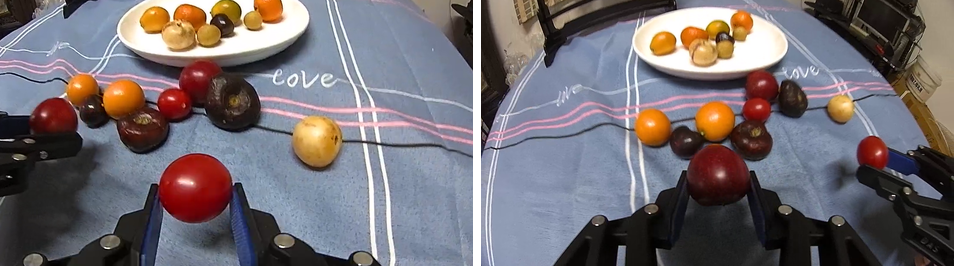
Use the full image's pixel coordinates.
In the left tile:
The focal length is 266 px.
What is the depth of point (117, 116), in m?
0.234
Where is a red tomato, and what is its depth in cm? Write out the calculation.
Pixel: (195, 187)
Edge pixels: (173, 217), (218, 160)
Size in the image = sqrt((218 - 173)**2 + (217 - 160)**2) = 73 px
Physical size ~ 3.2 cm
Depth = focal length * physical size / size in the image = 266 * 3.2 / 73 = 11.7 cm
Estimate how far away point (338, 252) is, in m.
0.134
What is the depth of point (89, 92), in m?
0.261
